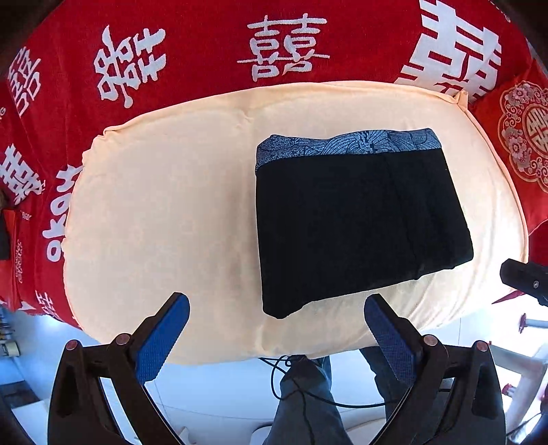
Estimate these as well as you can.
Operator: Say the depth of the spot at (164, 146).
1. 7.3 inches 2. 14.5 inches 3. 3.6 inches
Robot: 2.
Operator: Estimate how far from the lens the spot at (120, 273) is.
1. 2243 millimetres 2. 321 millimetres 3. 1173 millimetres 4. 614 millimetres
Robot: 2.
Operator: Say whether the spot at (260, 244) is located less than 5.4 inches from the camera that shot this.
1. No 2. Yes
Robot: 1.
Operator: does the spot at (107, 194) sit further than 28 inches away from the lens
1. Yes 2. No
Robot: 2.
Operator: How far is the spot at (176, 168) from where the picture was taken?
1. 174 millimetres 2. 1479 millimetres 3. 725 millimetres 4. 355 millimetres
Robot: 4.
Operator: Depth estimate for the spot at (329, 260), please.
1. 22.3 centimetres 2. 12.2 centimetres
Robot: 1.
